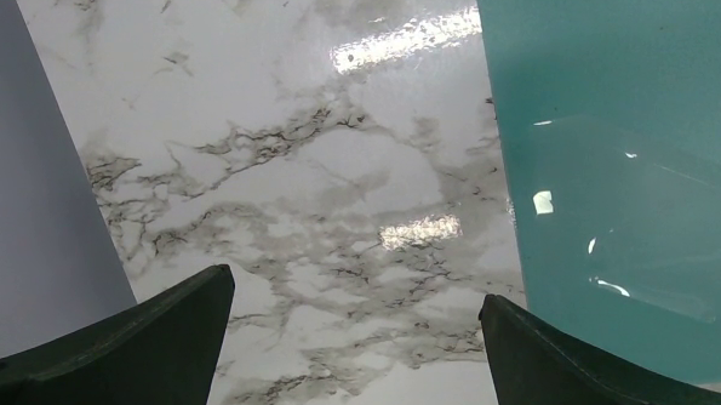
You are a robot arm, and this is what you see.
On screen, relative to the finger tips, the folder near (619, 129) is higher.
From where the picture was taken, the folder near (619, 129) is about 8.9 inches away.
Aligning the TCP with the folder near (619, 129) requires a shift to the right.
